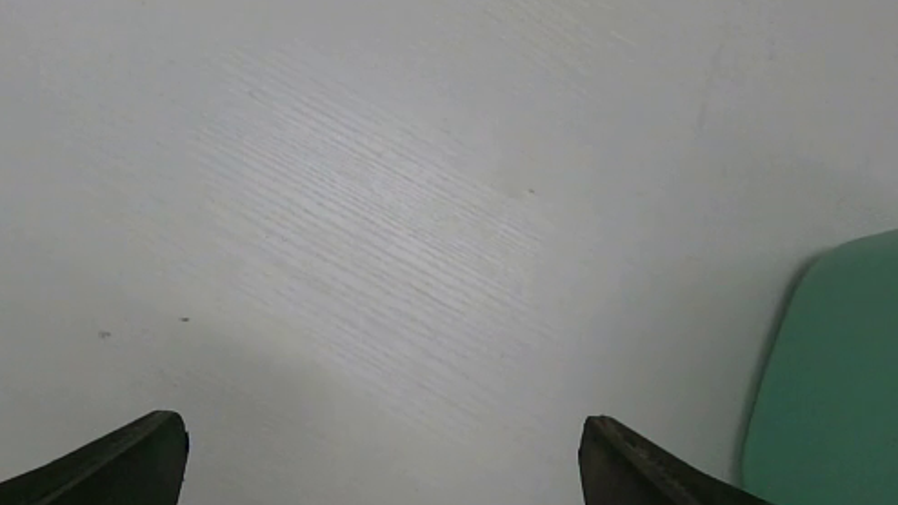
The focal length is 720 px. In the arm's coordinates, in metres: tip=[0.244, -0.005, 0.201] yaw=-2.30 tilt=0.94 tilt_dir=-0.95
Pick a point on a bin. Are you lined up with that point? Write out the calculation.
Bin: at (891, 398)
Spot straight below the gripper: (282, 396)
Error right in the picture: about 0.249 m
Error up in the picture: about -0.001 m
Picture right, in the arm's axes = (cos(yaw), sin(yaw)) = (cos(-2.30), sin(-2.30)) = (-0.666, -0.746)
Picture up, in the arm's axes = (-sin(yaw), cos(yaw)) = (0.746, -0.666)
Move = error right * picture right + error up * picture up = 0.249 * (-0.666, -0.746) + (-0.001) * (0.746, -0.666) = (-0.167, -0.185) m
Goal = tip + move = (0.244, -0.005) + (-0.167, -0.185) = (0.077, -0.190) m
Distance to move = sqrt((-0.167)^2 + (-0.185)^2) = 0.249 m
Lined up (within 0.02 m)? 0.249 >= 0.02, so no
